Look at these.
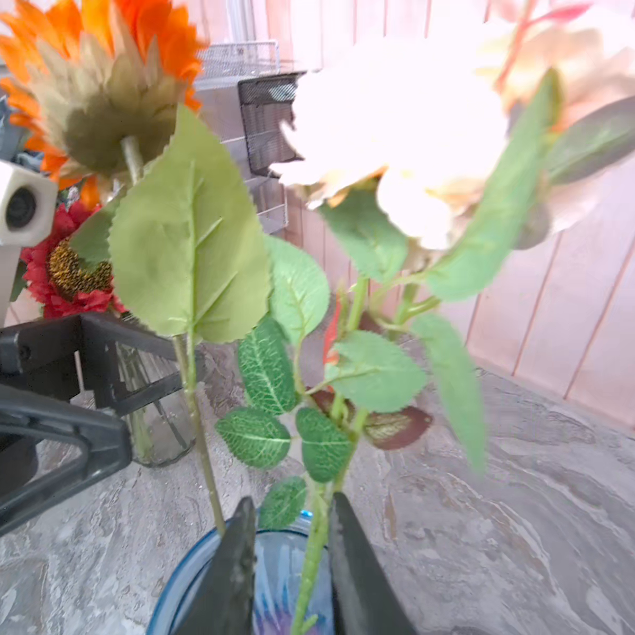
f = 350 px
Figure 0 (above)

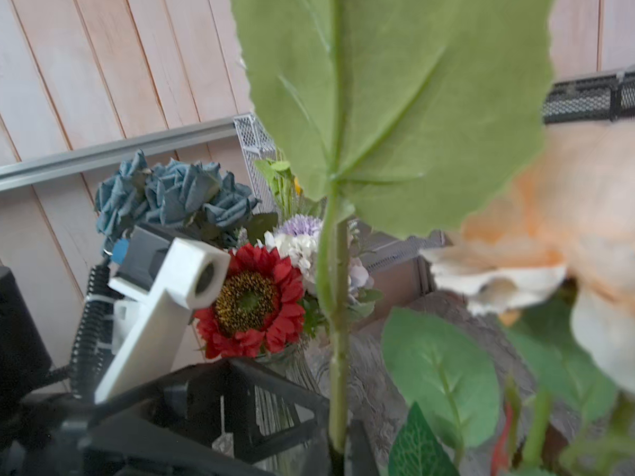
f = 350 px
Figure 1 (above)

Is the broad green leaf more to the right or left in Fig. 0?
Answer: left
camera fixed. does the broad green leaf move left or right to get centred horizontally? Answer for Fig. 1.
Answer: left
